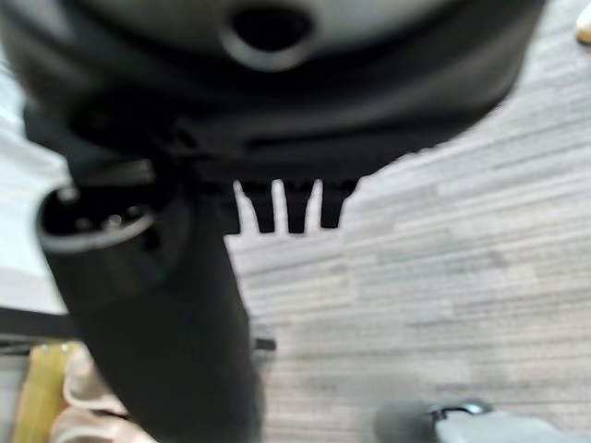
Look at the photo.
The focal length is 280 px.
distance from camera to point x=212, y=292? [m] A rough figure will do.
It's roughly 0.07m from the lens.

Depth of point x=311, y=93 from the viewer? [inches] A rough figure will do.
It's about 2in away.

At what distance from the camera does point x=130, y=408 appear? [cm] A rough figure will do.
The depth is 8cm.

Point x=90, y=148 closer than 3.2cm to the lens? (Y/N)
N

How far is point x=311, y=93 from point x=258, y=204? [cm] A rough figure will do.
I get 8cm.

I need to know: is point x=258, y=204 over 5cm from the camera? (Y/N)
Y

